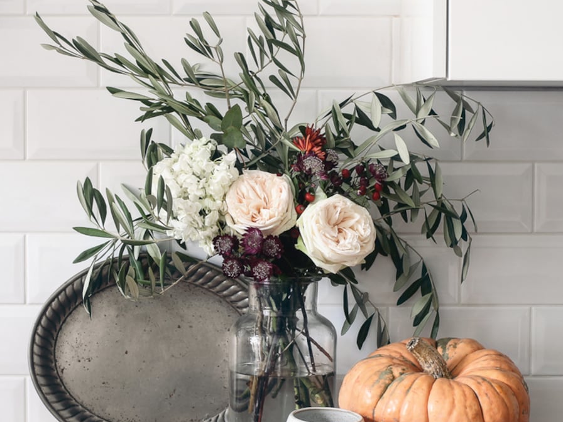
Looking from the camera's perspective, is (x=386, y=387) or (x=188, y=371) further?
(x=188, y=371)

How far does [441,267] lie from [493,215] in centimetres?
12

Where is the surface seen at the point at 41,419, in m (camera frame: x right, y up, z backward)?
(-0.38, -0.33, -1.29)

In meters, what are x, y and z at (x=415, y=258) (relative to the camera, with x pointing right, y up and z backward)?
(0.21, -0.07, -1.31)

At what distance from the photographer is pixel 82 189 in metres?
1.18

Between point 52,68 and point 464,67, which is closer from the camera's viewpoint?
point 464,67

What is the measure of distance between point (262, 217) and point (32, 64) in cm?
49

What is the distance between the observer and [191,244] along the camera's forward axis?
128 centimetres

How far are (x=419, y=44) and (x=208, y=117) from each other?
1.00ft

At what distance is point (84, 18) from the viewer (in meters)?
1.27

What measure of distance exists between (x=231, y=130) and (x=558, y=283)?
0.60 m

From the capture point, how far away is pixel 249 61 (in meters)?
1.28

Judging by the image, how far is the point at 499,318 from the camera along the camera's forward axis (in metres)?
1.32

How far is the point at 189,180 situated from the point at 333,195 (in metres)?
0.19

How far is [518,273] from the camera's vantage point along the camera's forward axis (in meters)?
1.32

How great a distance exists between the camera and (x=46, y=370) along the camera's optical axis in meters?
1.27

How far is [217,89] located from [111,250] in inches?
11.1

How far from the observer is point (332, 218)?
1029mm

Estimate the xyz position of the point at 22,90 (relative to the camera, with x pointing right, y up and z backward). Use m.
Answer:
(-0.40, 0.19, -1.27)

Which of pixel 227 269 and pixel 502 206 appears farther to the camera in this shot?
pixel 502 206

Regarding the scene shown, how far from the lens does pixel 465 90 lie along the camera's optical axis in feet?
4.25
